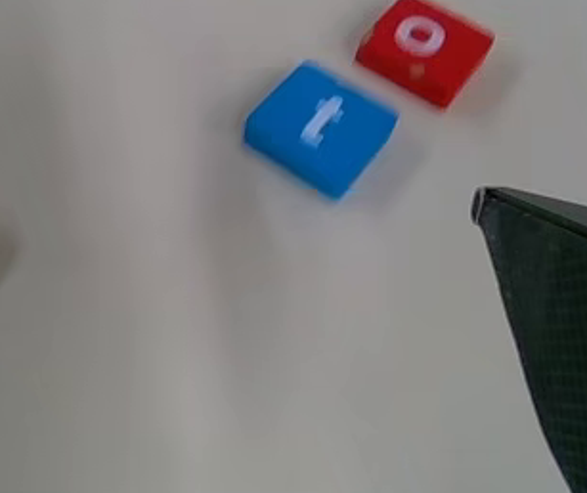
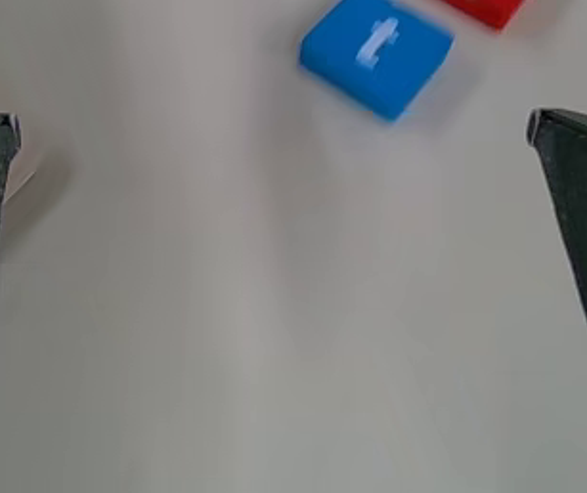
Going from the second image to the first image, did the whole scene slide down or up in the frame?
down
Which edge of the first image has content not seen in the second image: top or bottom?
top
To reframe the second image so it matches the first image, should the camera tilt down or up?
up
